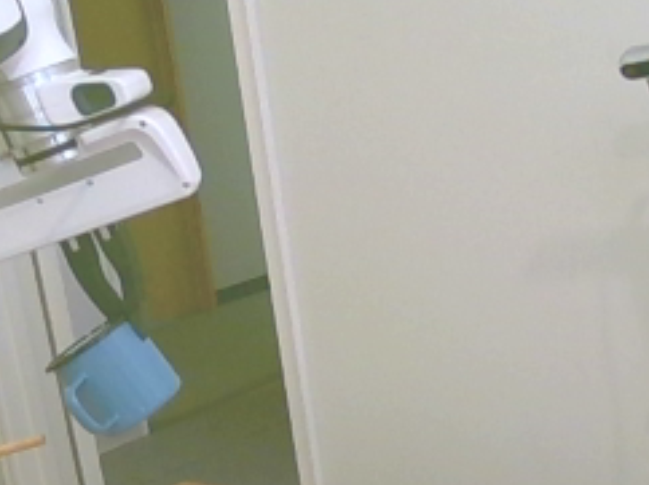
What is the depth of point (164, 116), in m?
0.80
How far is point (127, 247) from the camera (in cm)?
84.3
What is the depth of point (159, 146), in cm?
79.3
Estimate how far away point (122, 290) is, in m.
0.85
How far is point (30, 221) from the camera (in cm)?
82.9
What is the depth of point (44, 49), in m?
0.77
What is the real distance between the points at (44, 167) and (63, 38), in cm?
9.7
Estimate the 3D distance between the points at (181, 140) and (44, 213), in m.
0.12
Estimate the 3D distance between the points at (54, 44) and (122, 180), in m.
0.11
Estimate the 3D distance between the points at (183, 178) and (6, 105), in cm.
13.6
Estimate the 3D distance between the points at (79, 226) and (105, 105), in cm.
10.2
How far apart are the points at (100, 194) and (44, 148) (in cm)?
5.3
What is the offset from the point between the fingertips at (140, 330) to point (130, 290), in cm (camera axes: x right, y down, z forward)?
-0.4, -3.1, -2.4
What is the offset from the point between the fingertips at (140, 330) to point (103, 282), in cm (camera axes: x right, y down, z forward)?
-2.5, -3.8, -2.4
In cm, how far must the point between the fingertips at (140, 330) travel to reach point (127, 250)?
7.0
